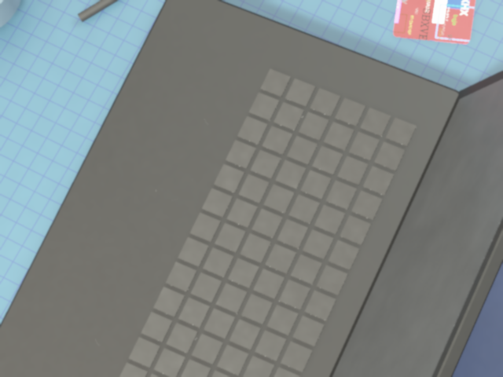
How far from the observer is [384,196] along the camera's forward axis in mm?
1232

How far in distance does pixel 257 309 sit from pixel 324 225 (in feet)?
0.238

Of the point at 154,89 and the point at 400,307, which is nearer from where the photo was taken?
the point at 400,307

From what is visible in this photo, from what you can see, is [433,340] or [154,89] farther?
[154,89]

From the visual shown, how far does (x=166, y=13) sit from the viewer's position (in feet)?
4.253

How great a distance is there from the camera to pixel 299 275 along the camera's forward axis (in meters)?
1.222

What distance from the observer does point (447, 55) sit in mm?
1271

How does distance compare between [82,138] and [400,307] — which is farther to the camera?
[82,138]

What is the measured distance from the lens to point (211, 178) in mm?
1253

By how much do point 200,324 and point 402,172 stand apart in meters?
0.172

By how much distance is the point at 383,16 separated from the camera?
1.287 metres

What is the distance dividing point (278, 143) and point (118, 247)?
0.429 feet

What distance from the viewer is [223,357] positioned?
121.1 cm

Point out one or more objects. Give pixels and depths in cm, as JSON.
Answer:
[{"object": "laptop", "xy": [267, 215], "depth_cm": 123.8}]

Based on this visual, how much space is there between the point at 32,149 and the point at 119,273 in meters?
0.119

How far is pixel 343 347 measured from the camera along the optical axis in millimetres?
1200

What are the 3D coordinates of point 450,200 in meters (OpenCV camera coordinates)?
(0.125, 0.008, 1.141)

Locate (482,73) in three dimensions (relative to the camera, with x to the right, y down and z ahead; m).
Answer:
(0.160, -0.080, 1.264)
